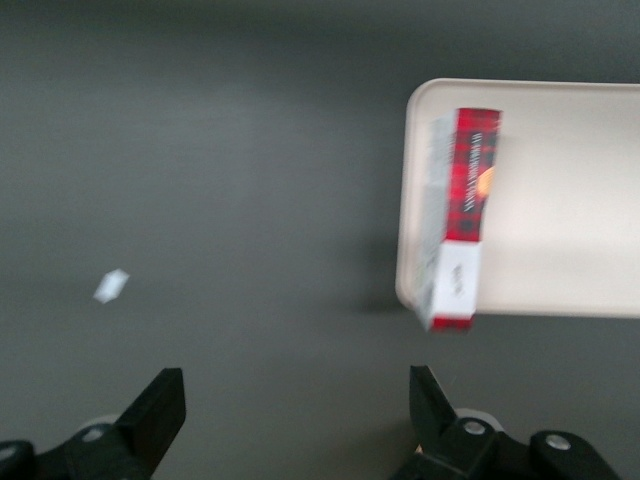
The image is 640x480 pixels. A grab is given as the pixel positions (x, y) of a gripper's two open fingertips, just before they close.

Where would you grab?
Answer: [[410, 218], [494, 222]]

